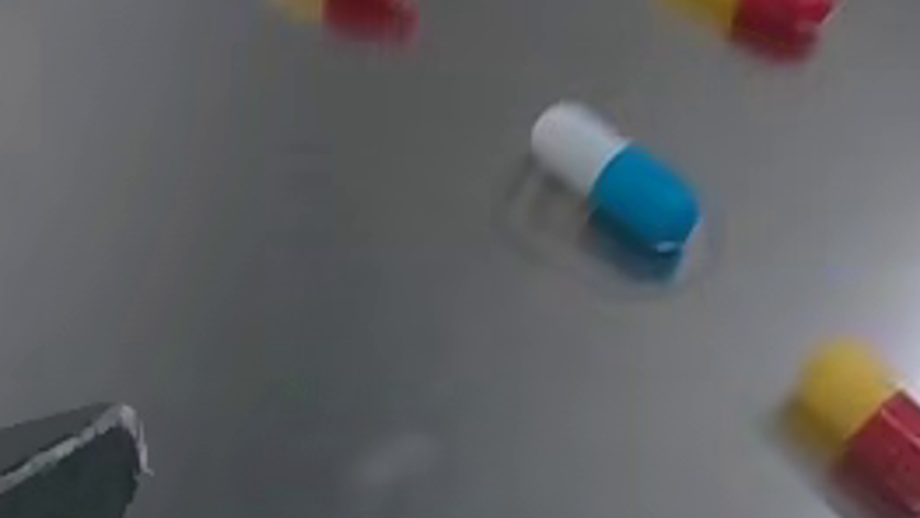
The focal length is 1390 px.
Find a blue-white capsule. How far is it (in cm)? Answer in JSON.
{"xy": [634, 190], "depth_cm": 14.2}
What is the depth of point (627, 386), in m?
0.132
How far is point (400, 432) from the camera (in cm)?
12.7
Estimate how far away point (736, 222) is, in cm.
14.6
